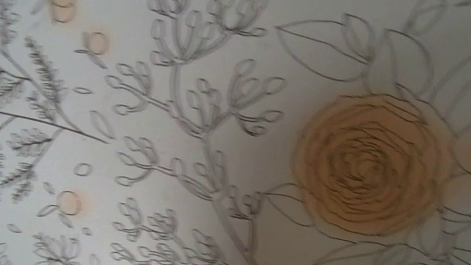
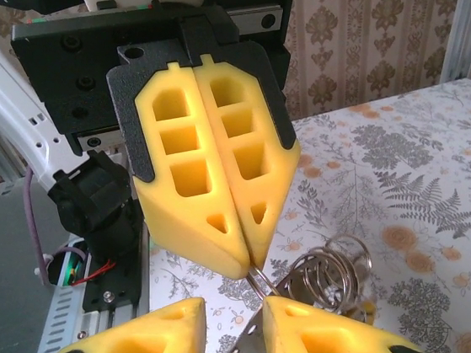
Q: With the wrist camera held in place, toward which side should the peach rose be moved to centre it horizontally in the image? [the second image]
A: Left
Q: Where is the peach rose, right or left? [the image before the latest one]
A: Right
